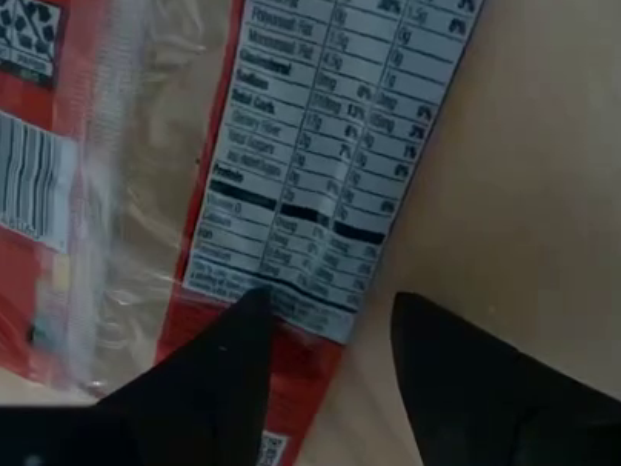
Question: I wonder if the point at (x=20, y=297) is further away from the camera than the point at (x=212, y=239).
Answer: yes

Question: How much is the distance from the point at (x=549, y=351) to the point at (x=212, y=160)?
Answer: I'd say 0.073 metres.

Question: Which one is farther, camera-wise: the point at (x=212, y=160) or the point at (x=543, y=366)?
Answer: The farther one is the point at (x=212, y=160).

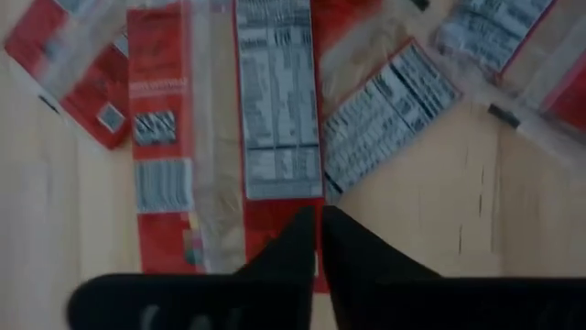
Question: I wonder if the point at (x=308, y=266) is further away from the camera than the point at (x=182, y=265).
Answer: no

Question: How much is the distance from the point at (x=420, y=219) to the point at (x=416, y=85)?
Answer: I'd say 0.072 metres.

